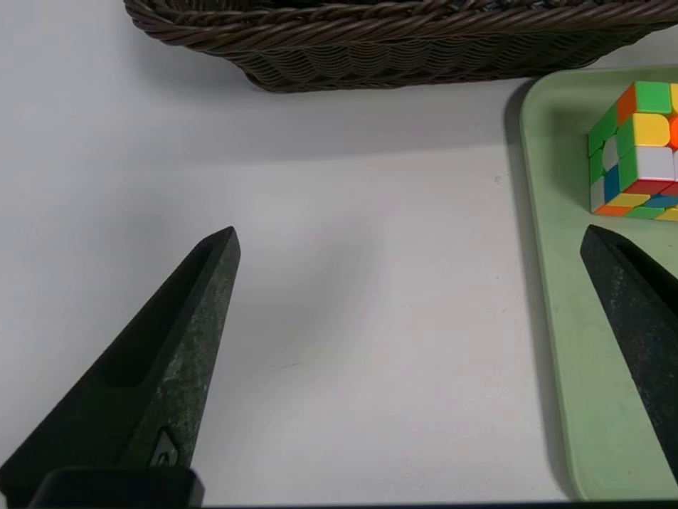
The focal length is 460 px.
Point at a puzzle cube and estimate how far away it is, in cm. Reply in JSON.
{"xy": [666, 155], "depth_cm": 22.8}
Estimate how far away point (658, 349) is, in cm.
8.9
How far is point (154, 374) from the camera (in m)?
0.075
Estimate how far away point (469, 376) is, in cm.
26.0
